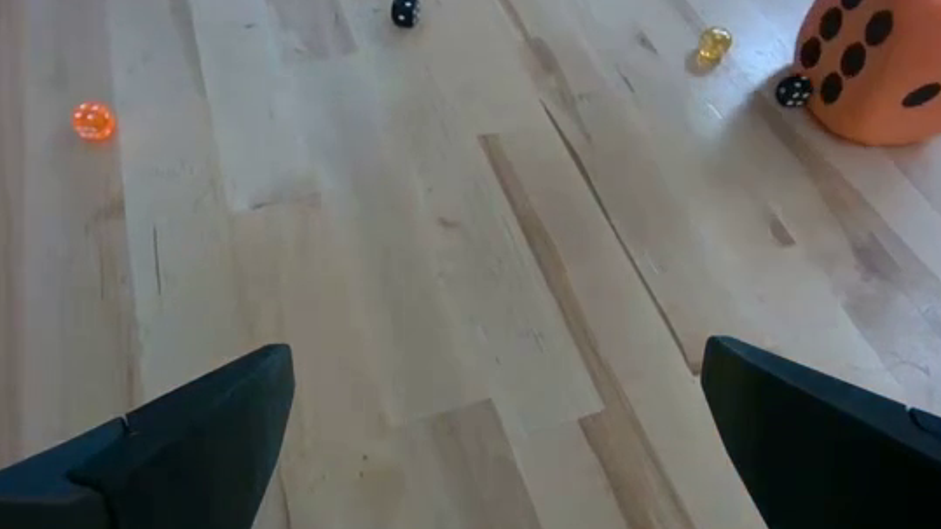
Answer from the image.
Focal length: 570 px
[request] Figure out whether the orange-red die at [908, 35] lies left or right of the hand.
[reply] Right.
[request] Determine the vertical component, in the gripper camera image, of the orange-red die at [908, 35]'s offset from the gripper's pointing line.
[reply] 6.9 cm up.
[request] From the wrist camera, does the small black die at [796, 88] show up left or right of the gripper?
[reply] Right.
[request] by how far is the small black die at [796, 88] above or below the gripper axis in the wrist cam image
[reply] 4.3 cm up.
